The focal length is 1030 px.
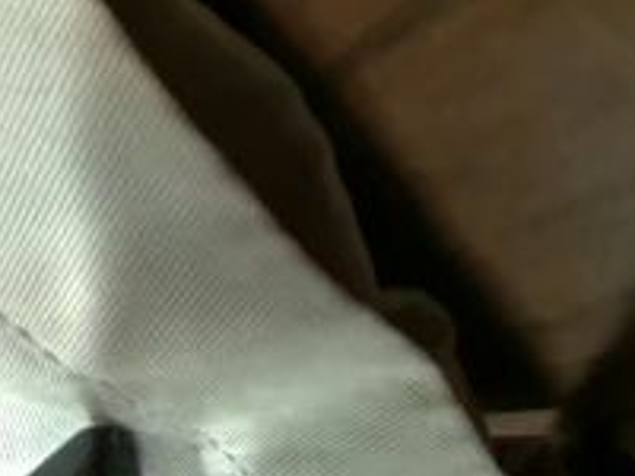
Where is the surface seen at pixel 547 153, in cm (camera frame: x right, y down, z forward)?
(1.6, -0.6, 7.2)

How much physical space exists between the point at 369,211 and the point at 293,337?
12 millimetres

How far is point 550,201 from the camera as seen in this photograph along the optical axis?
2.99 inches

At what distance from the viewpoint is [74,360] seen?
0.324 ft

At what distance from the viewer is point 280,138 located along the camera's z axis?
0.077 m

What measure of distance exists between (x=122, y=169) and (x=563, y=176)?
33 mm

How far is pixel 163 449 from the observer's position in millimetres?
104

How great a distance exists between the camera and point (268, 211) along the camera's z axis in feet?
0.258

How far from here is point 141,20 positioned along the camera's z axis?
0.073 m

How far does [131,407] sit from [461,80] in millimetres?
50

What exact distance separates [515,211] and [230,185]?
2.2 centimetres

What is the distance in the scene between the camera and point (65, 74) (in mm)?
77

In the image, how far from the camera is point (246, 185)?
78 mm

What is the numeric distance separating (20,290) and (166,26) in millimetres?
34

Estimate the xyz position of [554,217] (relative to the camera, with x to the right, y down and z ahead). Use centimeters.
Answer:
(1.8, -0.2, 7.7)

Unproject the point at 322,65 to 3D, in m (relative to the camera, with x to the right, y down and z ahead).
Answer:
(0.000, -0.012, 0.073)

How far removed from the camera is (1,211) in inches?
3.56
